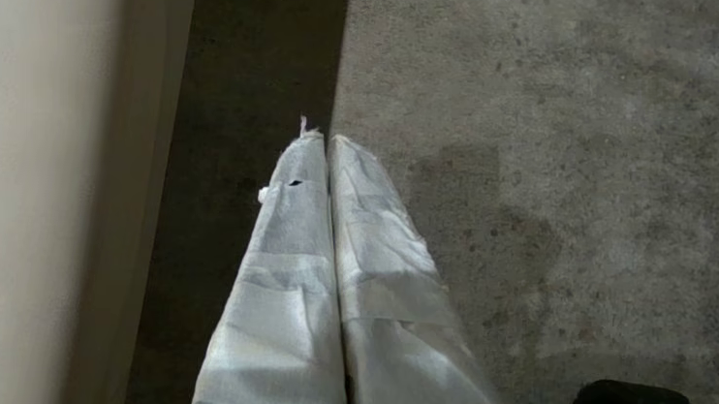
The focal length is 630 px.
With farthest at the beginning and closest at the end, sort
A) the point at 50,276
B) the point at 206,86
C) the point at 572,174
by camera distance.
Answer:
the point at 572,174 → the point at 206,86 → the point at 50,276

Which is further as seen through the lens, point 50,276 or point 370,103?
point 370,103

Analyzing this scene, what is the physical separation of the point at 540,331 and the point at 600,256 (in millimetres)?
94

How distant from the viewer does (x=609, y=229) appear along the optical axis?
0.649m

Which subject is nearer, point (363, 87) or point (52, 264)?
point (52, 264)

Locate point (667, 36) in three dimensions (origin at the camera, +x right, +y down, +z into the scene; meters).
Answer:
(0.300, -0.164, 0.665)

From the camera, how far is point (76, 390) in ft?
0.619

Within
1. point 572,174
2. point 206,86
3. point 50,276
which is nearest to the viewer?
point 50,276

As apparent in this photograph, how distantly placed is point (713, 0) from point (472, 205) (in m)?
0.321

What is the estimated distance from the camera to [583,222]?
64.5 centimetres

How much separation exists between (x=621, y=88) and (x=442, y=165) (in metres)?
0.195

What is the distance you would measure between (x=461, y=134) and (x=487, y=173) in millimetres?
46

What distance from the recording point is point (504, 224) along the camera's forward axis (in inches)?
24.88

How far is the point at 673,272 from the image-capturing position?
2.158 feet

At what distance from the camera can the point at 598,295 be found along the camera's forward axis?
64.5 centimetres

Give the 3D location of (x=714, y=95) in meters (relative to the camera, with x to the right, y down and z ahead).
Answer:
(0.346, -0.105, 0.671)

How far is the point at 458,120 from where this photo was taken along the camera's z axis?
627mm

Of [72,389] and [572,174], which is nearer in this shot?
[72,389]

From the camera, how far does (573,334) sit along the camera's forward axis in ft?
2.099

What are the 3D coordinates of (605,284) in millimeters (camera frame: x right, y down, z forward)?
(234, 80, 646)

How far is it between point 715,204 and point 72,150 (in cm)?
65.4

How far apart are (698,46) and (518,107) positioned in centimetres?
19.2

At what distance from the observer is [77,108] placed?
171mm
